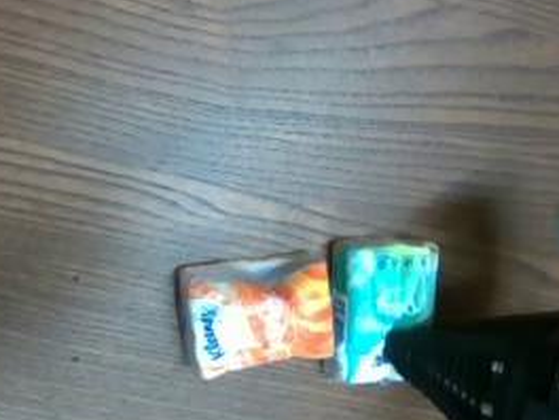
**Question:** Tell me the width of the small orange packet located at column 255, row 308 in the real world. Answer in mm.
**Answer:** 75 mm

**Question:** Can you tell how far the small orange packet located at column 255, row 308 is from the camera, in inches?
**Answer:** 13.4 in

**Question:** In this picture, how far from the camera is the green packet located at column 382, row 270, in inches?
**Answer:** 13.7 in

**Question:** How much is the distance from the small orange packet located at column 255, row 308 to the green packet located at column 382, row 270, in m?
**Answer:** 0.069 m

